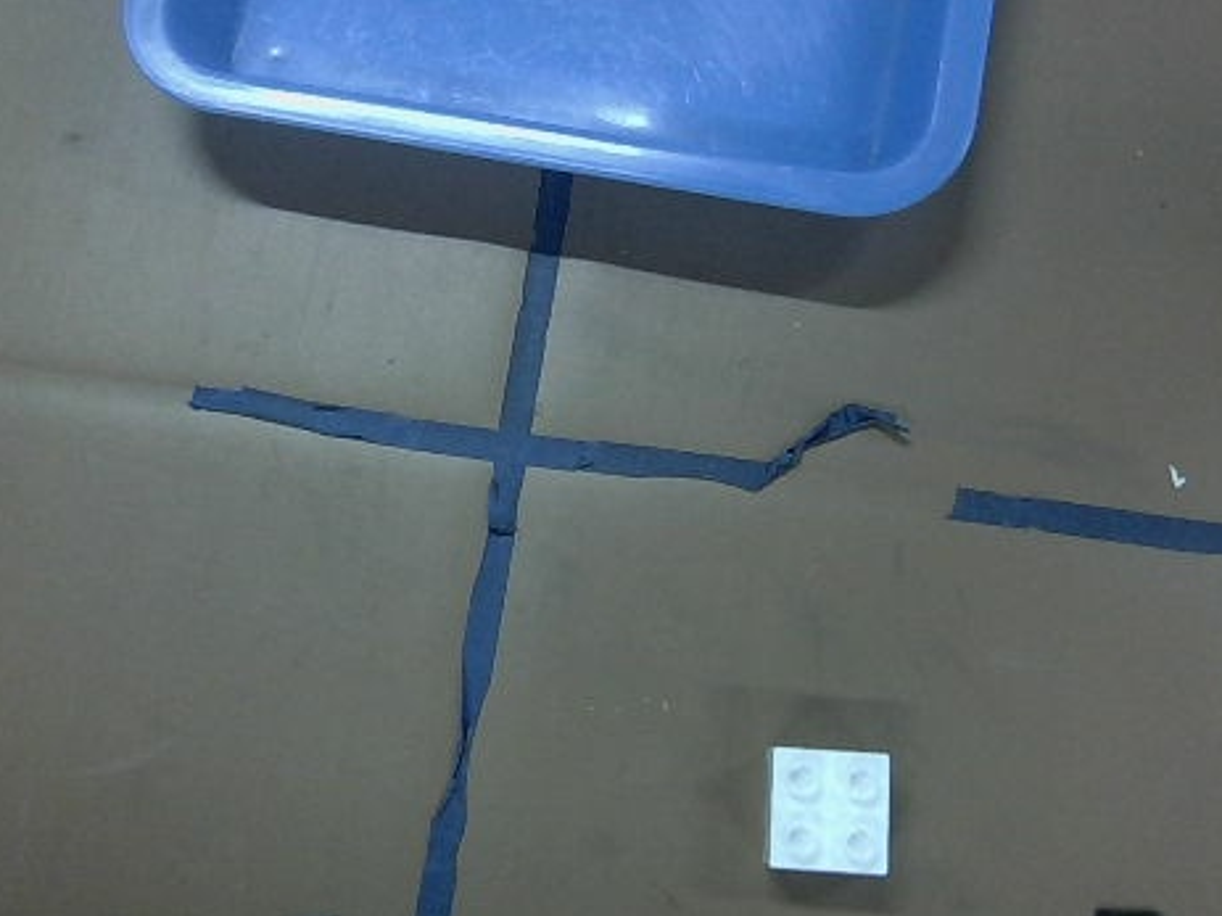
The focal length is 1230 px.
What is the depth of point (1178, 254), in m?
0.383
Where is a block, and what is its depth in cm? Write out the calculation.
Pixel: (830, 795)
Edges: (826, 871), (830, 750)
Apparent size = √((830 - 826)² + (871 - 750)²) = 121 px
Physical size ≈ 3.2 cm
Distance = focal length · physical size / apparent size = 1230 · 3.2 / 121 = 32.5 cm
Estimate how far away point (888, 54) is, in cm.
40.0
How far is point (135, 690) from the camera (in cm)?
36.3
